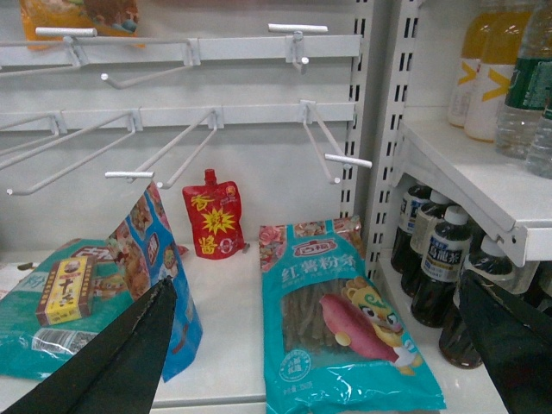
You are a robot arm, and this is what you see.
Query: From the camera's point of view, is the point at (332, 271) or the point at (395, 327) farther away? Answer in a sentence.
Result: Comparing the point at (332, 271) and the point at (395, 327), the more distant object is the point at (332, 271).
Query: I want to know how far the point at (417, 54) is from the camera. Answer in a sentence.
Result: Relative to the camera, the point at (417, 54) sits at a depth of 55.6 centimeters.
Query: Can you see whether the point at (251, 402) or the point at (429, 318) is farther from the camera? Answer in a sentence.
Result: When the point at (251, 402) and the point at (429, 318) are compared by camera distance, the farther is the point at (429, 318).
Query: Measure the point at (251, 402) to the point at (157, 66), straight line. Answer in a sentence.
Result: The distance from the point at (251, 402) to the point at (157, 66) is 49.8 centimeters.
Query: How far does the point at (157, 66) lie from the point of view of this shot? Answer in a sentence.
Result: The point at (157, 66) appears at a camera distance of 53.8 centimeters.
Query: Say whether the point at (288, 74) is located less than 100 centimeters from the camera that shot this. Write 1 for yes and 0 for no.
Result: 1
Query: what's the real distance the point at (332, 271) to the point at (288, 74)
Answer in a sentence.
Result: As the crow flies, the point at (332, 271) to the point at (288, 74) is 32.3 centimeters.
